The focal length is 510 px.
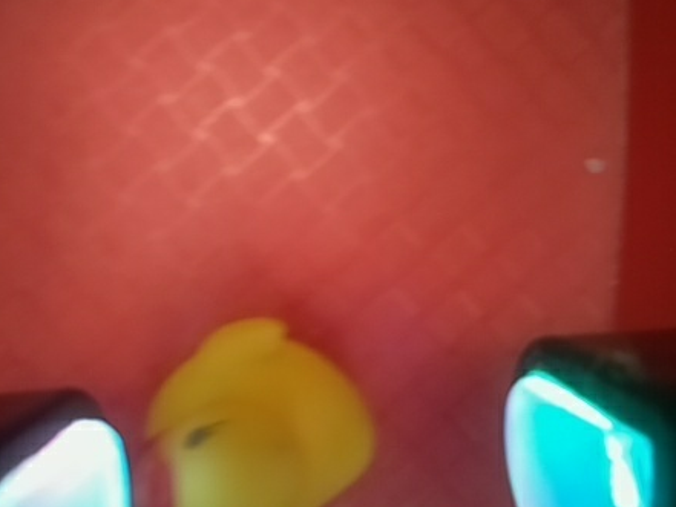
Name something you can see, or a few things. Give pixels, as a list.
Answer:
- duck (258, 437)

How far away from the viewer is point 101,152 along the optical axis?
9.0 cm

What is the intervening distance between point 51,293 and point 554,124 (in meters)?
0.101

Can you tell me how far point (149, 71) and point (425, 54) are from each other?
5.2 centimetres

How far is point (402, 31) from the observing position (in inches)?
3.75

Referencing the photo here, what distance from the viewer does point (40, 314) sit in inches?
3.51

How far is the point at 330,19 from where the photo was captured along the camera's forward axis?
0.094 m

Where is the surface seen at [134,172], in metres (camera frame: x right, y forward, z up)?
(-0.037, 0.090, 0.015)

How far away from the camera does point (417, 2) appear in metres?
0.095

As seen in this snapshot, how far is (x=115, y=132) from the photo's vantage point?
90mm

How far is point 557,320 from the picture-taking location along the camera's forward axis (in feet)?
0.330

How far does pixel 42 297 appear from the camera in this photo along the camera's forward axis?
0.292 ft

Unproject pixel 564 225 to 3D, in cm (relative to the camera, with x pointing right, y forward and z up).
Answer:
(4.5, 10.0, 0.5)

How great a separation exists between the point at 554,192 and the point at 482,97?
23 mm

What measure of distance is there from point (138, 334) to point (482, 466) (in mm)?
71
